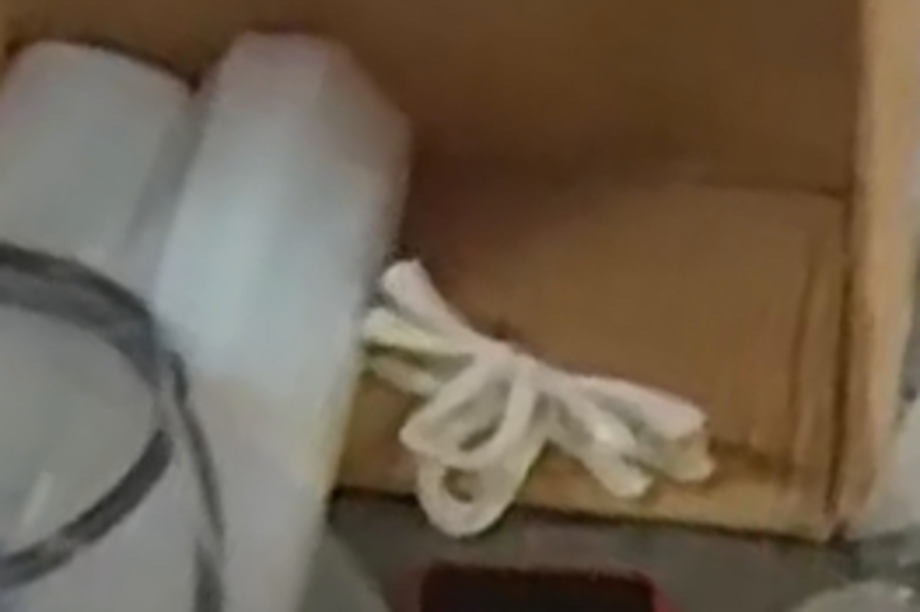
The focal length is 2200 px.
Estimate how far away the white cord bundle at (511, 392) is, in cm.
71.8
